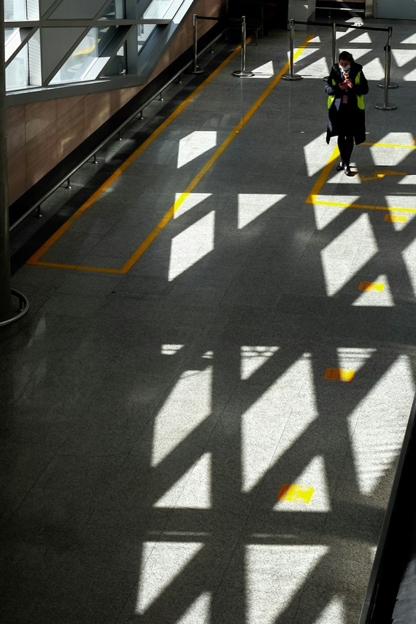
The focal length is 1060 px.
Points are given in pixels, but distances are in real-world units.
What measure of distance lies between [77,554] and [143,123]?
10351 mm

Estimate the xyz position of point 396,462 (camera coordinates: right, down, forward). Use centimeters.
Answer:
(138, 110, 779)

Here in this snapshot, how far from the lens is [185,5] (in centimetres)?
1914

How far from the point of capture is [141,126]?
633 inches

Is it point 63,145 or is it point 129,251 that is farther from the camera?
point 63,145

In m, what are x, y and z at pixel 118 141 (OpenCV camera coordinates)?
(-1.31, -2.50, 15.43)

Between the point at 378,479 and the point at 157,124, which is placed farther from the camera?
the point at 157,124

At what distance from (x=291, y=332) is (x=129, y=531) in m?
3.22

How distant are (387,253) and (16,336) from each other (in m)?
4.12

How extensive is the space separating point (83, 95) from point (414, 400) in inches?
322

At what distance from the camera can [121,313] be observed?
33.7 feet

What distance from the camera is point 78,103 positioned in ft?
47.0

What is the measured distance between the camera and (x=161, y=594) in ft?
21.4

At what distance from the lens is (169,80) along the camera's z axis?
18166 millimetres

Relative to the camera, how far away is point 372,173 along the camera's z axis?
546 inches

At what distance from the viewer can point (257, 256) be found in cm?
1147

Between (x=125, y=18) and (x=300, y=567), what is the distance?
1140cm

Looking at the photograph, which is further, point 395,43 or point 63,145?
point 395,43

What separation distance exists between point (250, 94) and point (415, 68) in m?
3.41

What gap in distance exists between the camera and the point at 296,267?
36.6ft

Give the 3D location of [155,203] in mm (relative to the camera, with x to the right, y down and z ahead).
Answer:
(-655, -1338, 13059)

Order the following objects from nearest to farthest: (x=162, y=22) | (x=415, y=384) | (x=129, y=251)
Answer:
(x=415, y=384) < (x=129, y=251) < (x=162, y=22)

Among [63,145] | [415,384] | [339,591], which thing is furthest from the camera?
[63,145]
